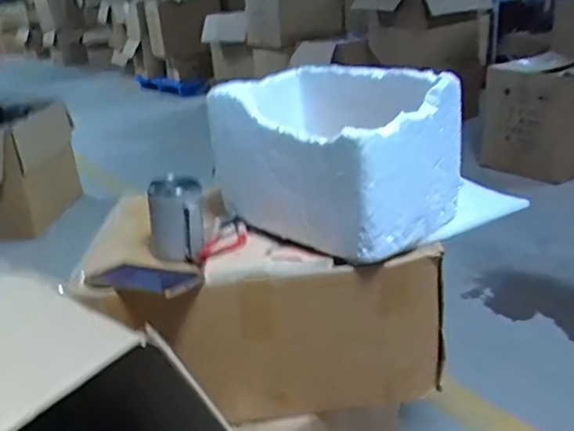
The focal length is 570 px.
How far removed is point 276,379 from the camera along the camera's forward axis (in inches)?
34.04

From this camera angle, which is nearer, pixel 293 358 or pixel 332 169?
pixel 332 169

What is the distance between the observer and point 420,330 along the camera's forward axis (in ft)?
2.82

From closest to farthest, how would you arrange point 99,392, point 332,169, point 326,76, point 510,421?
point 99,392
point 332,169
point 326,76
point 510,421

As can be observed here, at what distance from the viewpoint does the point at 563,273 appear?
1997 mm

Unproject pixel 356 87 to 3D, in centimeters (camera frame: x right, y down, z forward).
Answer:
(12.2, -22.3, 98.9)

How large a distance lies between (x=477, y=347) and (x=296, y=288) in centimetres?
117.0

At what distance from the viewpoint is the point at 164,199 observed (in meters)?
0.87

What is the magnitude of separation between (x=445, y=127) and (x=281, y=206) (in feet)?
0.89

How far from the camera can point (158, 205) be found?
0.88 m

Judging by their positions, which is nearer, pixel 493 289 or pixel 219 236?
pixel 219 236

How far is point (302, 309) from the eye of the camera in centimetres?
80.7

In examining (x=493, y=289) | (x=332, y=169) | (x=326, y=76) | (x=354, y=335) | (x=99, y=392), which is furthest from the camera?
(x=493, y=289)

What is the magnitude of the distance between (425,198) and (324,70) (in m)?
0.33

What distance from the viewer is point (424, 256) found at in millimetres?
796

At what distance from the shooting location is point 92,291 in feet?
2.55

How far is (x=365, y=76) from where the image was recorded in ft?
3.16

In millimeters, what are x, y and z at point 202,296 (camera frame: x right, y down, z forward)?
(-120, 115, 808)

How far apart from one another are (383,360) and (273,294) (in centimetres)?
20.0

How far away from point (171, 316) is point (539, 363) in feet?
4.21

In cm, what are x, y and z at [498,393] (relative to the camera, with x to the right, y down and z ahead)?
(64.9, 54.7, 174.2)

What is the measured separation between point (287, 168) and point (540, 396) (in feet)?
4.32

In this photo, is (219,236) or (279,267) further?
(219,236)
